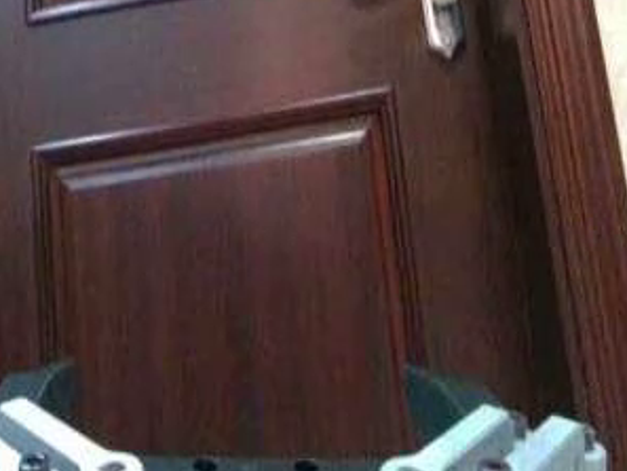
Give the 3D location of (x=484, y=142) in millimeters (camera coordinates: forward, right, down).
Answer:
(854, 198, -86)

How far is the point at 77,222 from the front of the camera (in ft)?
2.669

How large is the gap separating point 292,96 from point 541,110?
278mm

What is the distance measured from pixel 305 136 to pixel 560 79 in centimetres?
28.2

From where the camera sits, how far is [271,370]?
0.817 m

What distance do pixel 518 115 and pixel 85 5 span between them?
533 millimetres

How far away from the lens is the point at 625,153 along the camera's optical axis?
763mm

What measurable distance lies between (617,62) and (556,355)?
0.791 ft

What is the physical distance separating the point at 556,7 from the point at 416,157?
0.638 ft

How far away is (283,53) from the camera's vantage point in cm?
84.8

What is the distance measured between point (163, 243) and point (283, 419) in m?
0.209

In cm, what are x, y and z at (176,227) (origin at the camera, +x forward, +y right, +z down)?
(82.2, -16.9, -0.8)

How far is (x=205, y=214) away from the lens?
82.6 centimetres

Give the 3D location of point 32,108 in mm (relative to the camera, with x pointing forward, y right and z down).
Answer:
(820, -356, -120)

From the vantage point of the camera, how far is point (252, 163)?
83.5 cm

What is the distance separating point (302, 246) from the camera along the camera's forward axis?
0.831m

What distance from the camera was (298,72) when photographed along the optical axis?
2.777 ft

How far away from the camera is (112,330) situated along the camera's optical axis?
0.806 metres
